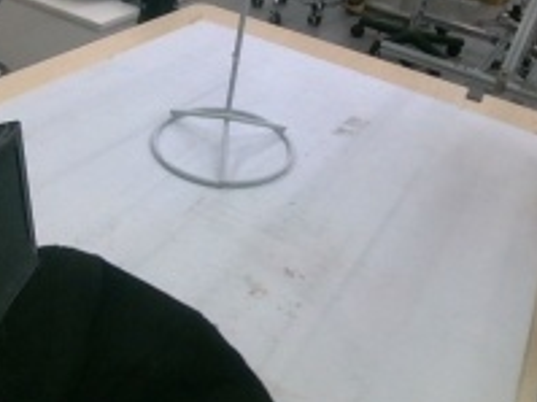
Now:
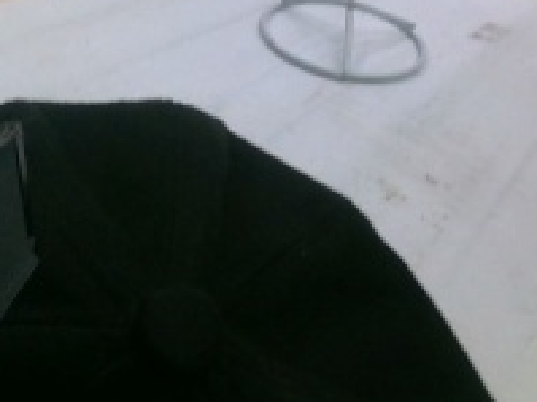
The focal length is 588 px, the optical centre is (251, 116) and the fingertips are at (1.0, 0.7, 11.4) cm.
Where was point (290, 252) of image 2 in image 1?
[144, 364]
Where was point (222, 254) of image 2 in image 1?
[88, 378]
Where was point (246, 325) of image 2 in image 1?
out of view
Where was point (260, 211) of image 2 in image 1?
[121, 337]
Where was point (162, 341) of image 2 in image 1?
out of view
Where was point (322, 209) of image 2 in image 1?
[173, 325]
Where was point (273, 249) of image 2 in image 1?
[130, 367]
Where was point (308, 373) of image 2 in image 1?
out of view
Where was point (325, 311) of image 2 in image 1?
out of view
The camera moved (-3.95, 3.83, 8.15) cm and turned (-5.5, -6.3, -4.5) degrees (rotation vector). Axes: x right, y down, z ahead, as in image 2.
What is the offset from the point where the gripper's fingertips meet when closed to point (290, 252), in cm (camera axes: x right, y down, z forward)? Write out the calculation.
Same point in image 1: (144, 364)
Lens distortion: small
Corrected for the turn = (144, 364) rotated by (5.5, 6.3, 4.5) degrees = (196, 291)
Disparity in x = 196 - 290 = -94 px
Pixels from centre = 196 - 251 = -55 px
Depth = (focal length · move right - pixels from centre · move ahead) / disparity = (588 · (-3.95) - (-55) · 8.15) / (-94) = (-2322.6 - (-448.25)) / (-94) = -1874.35 / (-94) = 19.9 cm
Right of the camera = (x - centre x) · depth / focal length = (290 - 251) · 19.9 / 588 = 1.3 cm
Down from the camera = (y - centre y) · depth / focal length = (252 - 116) · 19.9 / 588 = 4.6 cm
From the fingertips = (right, down, depth) - fingertips = (1.3, 4.6, 19.9) - (1.0, 0.7, 11.4) = (0.3, 3.9, 8.5) cm
Would closing now pinch that exact spot? no
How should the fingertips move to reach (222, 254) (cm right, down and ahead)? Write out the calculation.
Same point in image 1: (88, 378)
Lens distortion: small
Corrected for the turn = (88, 378) rotated by (5.5, 6.3, 4.5) degrees = (144, 297)
Disparity in x = 144 - 222 = -78 px
Pixels from centre = 144 - 251 = -107 px
Depth = (focal length · move right - pixels from centre · move ahead) / disparity = (588 · (-3.95) - (-107) · 8.15) / (-78) = (-2322.6 - (-872.05)) / (-78) = -1450.55 / (-78) = 18.6 cm
Right of the camera = (x - centre x) · depth / focal length = (222 - 251) · 18.6 / 588 = -0.9 cm
Down from the camera = (y - centre y) · depth / focal length = (254 - 116) · 18.6 / 588 = 4.4 cm
From the fingertips = (right, down, depth) - fingertips = (-0.9, 4.4, 18.6) - (1.0, 0.7, 11.4) = (-1.9, 3.7, 7.2) cm
Would closing now pinch that exact spot? no
